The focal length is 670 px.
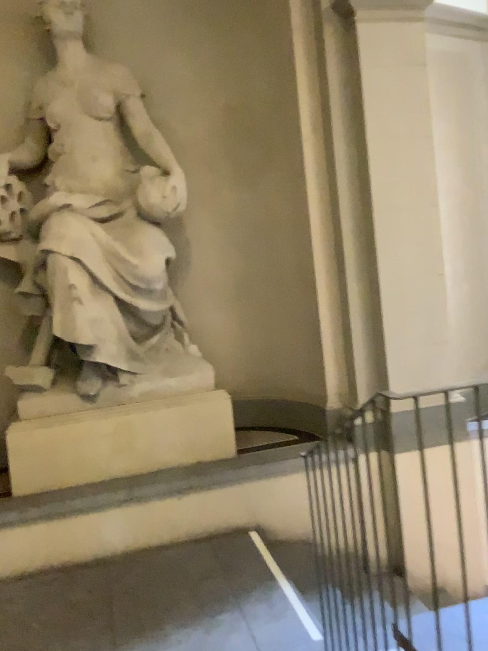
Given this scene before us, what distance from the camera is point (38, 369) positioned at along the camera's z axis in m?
4.75

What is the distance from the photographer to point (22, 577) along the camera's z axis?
177 inches

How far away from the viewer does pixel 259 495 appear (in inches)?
191

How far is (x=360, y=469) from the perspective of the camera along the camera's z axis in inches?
96.9

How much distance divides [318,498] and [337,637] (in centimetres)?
68

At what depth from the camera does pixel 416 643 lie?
2.49m

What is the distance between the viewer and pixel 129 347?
15.9 ft

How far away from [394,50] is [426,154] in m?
0.78

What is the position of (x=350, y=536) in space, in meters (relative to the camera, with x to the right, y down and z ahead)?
(0.41, 0.82, 2.63)

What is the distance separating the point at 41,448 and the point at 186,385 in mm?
1087

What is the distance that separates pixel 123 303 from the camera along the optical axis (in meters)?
4.76

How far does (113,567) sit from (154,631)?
882 mm

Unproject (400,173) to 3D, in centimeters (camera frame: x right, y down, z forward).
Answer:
(114, -110, 478)

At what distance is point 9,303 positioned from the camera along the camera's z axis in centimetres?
491

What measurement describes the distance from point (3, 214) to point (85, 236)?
63cm

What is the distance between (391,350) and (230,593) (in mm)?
2042

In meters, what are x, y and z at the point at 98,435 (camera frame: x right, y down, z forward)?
(-1.02, 0.76, 4.73)

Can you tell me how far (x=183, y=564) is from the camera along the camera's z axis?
4438 millimetres
